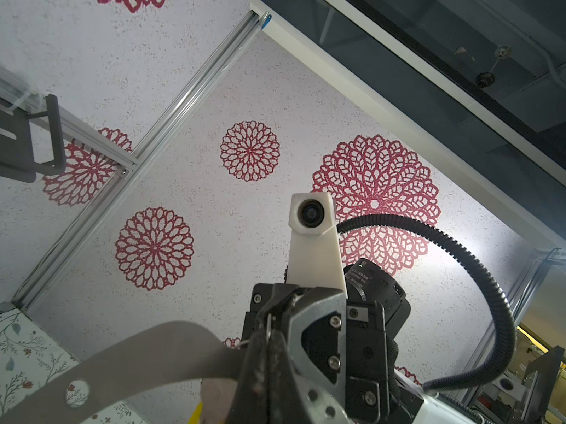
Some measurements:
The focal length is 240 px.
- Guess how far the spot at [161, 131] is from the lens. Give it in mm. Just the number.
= 636
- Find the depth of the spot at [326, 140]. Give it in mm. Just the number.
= 708
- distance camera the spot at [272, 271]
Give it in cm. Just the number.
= 65.6
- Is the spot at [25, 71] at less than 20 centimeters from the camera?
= No.
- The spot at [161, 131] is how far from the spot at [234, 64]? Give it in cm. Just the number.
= 29.0
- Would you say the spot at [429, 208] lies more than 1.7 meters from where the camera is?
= No.
